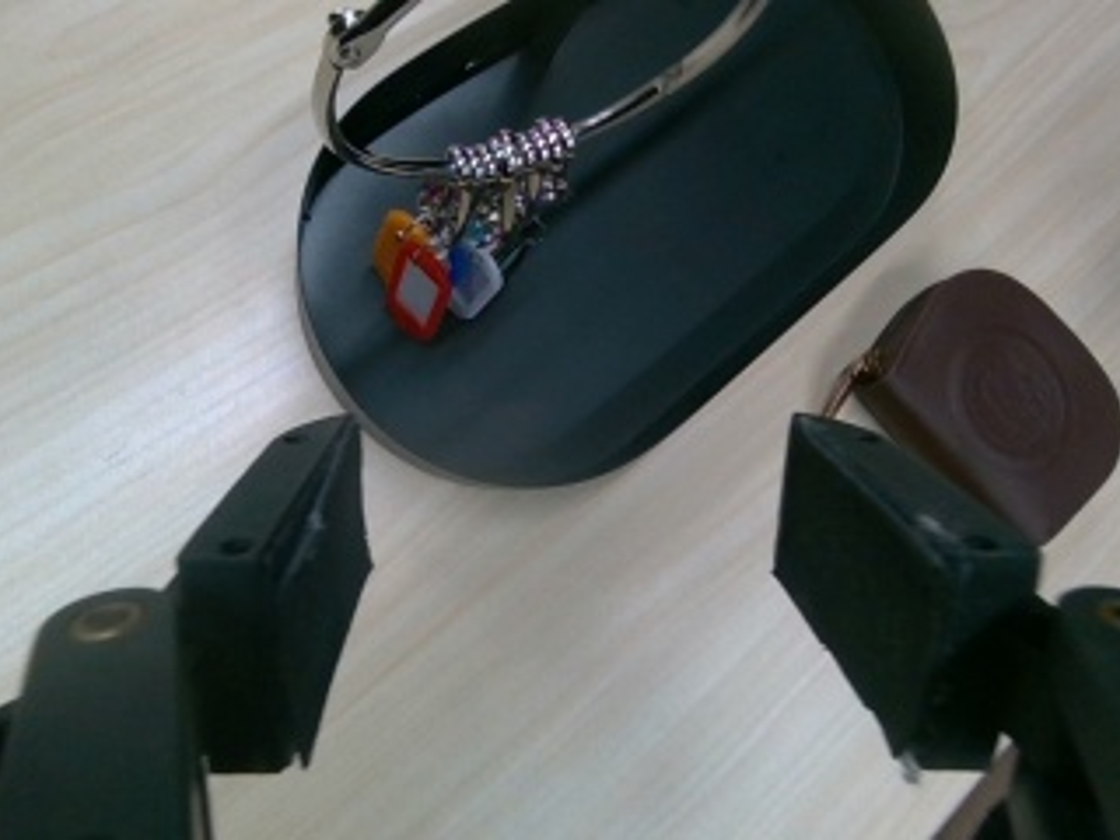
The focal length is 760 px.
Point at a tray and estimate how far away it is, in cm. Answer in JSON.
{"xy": [670, 299], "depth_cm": 30.0}
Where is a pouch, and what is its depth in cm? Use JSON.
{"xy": [999, 404], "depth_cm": 30.3}
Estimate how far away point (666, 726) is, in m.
0.278
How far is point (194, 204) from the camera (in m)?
0.259
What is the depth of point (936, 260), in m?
0.339
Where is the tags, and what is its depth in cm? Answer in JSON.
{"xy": [425, 278], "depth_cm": 24.4}
